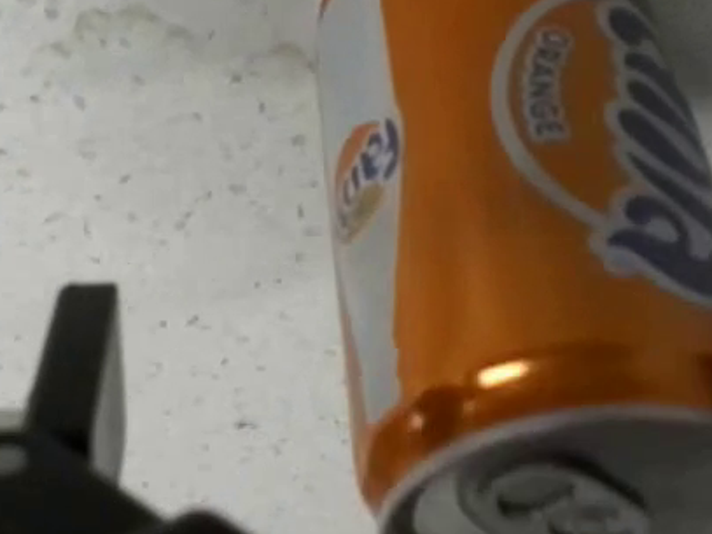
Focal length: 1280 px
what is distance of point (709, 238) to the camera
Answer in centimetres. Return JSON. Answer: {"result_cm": 16.4}
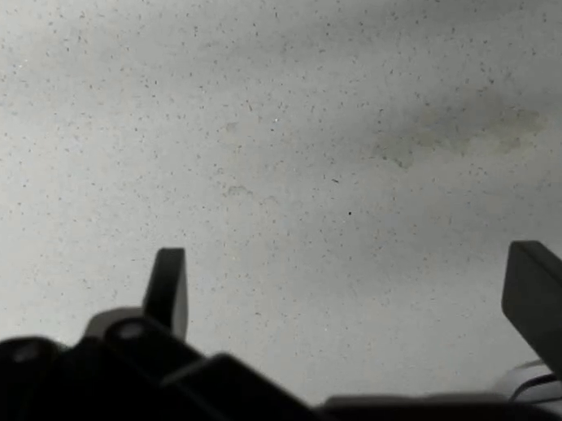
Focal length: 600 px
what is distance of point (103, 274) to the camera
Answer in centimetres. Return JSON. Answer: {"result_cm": 56.3}
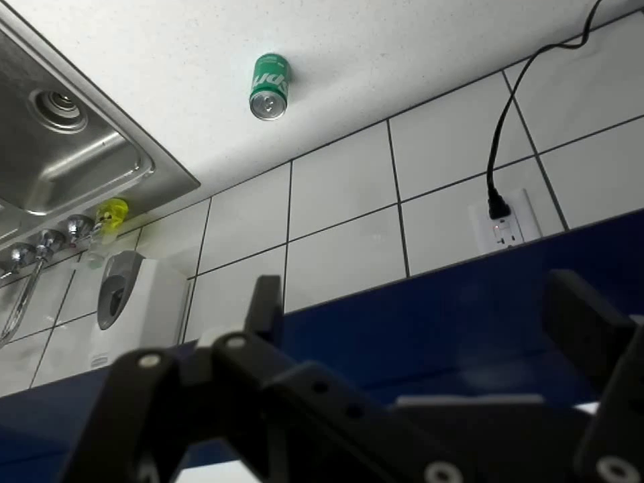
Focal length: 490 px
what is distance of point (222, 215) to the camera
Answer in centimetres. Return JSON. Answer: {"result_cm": 95.4}
